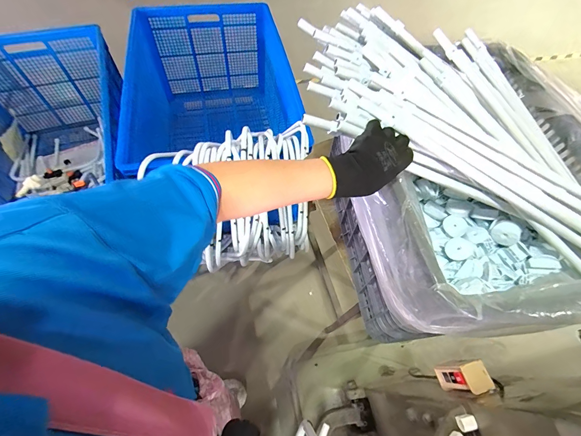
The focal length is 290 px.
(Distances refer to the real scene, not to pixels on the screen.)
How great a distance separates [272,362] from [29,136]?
5.989 ft

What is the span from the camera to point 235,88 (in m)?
2.049

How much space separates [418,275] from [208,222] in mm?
323

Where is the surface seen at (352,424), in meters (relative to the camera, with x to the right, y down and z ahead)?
(0.228, 0.759, 1.067)

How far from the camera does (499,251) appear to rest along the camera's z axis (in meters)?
0.612

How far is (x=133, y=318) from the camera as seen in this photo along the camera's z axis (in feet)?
0.733

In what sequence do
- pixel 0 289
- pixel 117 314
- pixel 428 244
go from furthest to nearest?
pixel 428 244
pixel 117 314
pixel 0 289

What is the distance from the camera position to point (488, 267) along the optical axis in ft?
1.792

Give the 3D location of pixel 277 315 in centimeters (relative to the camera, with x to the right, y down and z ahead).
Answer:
(-6.1, 47.3, 141.4)

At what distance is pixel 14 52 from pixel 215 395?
171.2 centimetres

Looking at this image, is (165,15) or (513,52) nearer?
(513,52)

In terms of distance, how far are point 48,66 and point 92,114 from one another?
0.318 meters

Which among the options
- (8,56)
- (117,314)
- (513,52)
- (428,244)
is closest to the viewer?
(117,314)

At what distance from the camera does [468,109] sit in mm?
621

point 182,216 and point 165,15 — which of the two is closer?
point 182,216

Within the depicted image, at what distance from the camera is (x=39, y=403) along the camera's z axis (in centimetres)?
13.2

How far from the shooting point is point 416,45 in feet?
2.180

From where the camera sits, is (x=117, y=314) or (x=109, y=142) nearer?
(x=117, y=314)

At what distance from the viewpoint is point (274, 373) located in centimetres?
128.1

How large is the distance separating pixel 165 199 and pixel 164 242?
43 mm

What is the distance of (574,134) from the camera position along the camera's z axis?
0.608 meters

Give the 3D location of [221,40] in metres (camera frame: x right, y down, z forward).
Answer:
(-0.421, -1.072, 1.762)

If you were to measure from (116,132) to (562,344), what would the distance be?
84.23 inches
